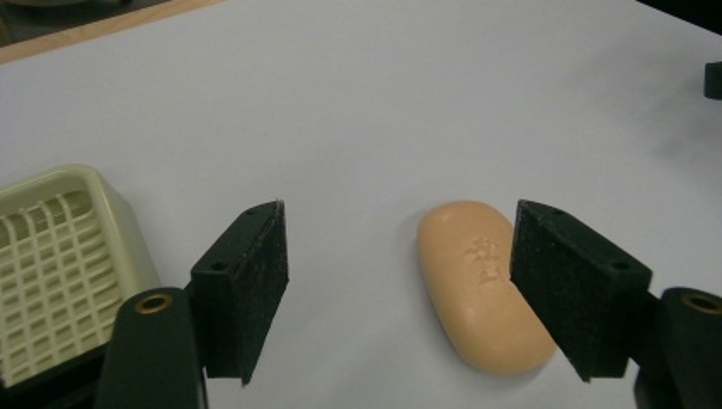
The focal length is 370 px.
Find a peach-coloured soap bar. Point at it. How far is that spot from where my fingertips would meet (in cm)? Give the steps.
Where the fingertips would meet: pixel (392, 229), depth ≈ 11.4 cm
Peach-coloured soap bar: pixel (503, 341), depth ≈ 16.1 cm
Forward = object depth - fingertip depth = 16.1 - 11.4 = 4.7 cm
Right of the fingertips ≈ 5.3 cm
Down from the fingertips ≈ 5.2 cm
Distance = sqrt(forward^2 + right^2 + down^2) = sqrt(4.7^2 + 5.3^2 + 5.2^2) = 8.8 cm
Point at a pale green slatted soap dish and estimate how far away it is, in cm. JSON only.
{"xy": [75, 266], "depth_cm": 18.3}
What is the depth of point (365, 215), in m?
0.22
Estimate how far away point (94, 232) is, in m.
0.20
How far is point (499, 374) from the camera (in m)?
0.17
